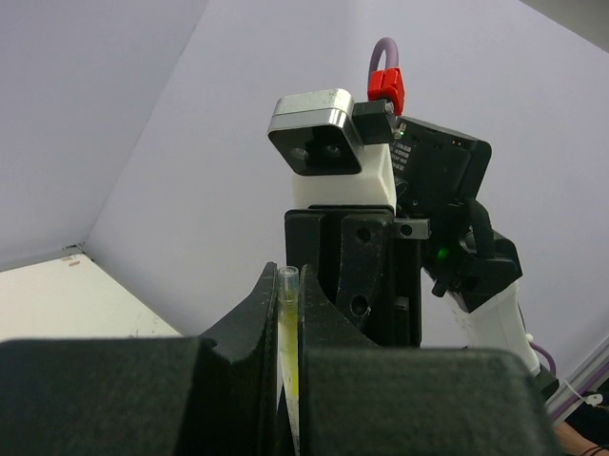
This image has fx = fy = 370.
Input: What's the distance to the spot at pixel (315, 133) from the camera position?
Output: 17.4 cm
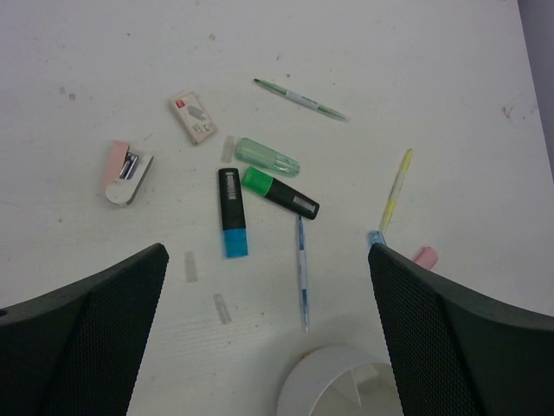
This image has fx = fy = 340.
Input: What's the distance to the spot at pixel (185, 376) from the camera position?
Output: 36.8 cm
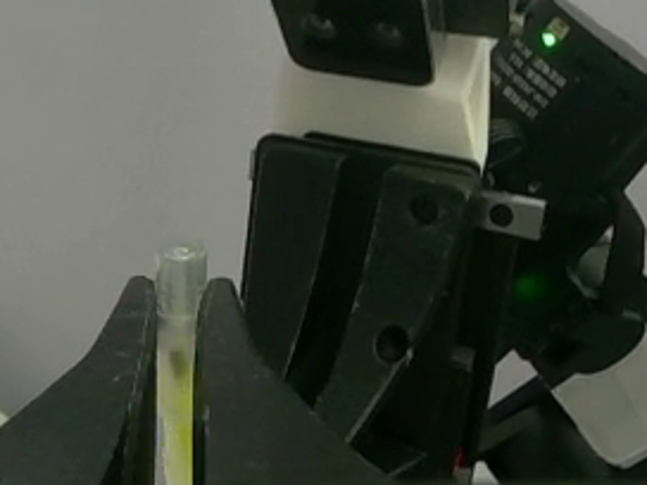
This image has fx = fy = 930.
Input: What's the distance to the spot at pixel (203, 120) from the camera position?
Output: 76.7 cm
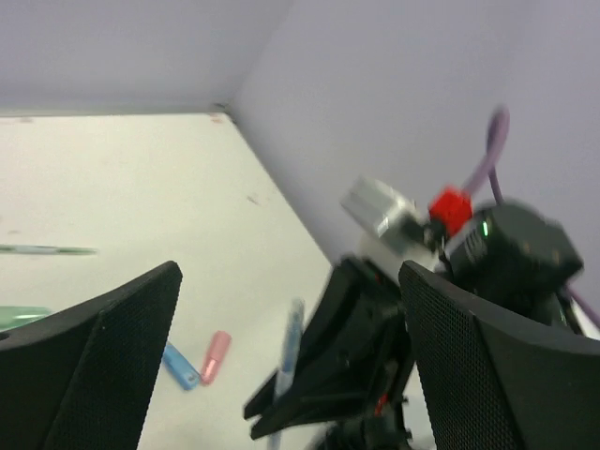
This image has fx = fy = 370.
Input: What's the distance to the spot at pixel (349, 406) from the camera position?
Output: 25.8 cm
